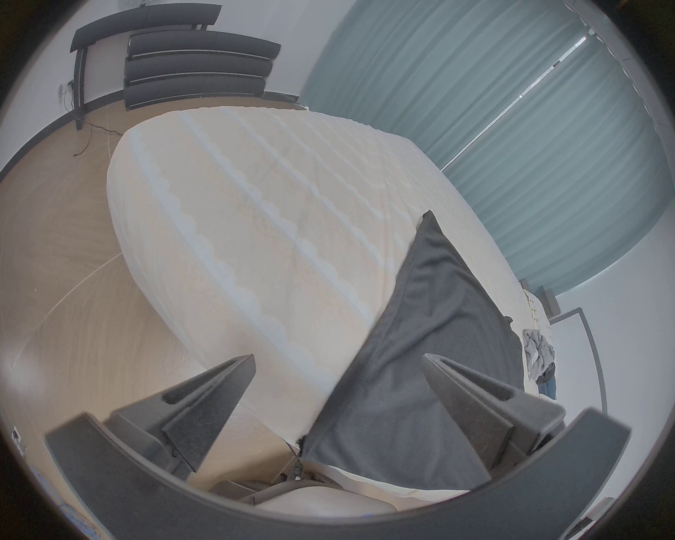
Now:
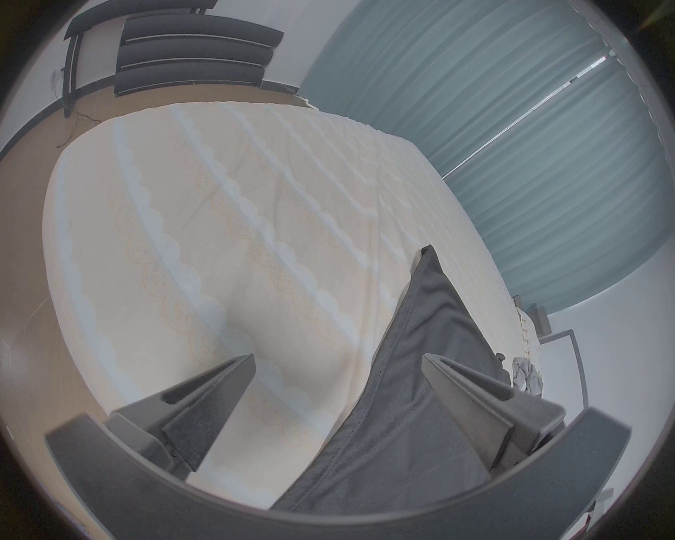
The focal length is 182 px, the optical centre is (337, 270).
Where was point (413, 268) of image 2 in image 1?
[416, 229]
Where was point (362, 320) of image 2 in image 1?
[384, 252]
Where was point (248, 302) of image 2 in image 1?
[308, 227]
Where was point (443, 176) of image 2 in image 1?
[441, 169]
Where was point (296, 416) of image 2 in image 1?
[346, 306]
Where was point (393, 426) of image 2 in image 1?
[419, 333]
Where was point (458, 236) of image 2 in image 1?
[457, 216]
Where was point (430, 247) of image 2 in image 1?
[430, 212]
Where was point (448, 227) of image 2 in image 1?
[447, 208]
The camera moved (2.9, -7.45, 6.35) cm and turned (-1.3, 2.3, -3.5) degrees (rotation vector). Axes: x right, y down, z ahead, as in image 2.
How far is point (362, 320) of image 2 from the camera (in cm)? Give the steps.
Match in image 1: (384, 252)
Lens distortion: small
Without the rotation = (384, 252) rotated by (1.3, -2.3, 3.5) degrees = (378, 251)
Parallax in y = 251 - 320 = -69 px
Pixels from centre = 251 - 270 = -19 px
Depth = (focal length * move down - pixels from centre * move ahead) / parallax = (182 * (-7.45) - (-19) * 6.35) / (-69) = (-1355.9 - (-120.65)) / (-69) = -1235.25 / (-69) = 17.9 cm
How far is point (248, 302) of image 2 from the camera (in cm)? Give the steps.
Match in image 1: (308, 227)
Lens distortion: small
Without the rotation = (308, 227) rotated by (1.3, -2.3, 3.5) degrees = (303, 220)
Parallax in y = 220 - 302 = -82 px
Pixels from centre = 220 - 270 = -50 px
Depth = (focal length * move down - pixels from centre * move ahead) / parallax = (182 * (-7.45) - (-50) * 6.35) / (-82) = (-1355.9 - (-317.5)) / (-82) = -1038.4 / (-82) = 12.7 cm
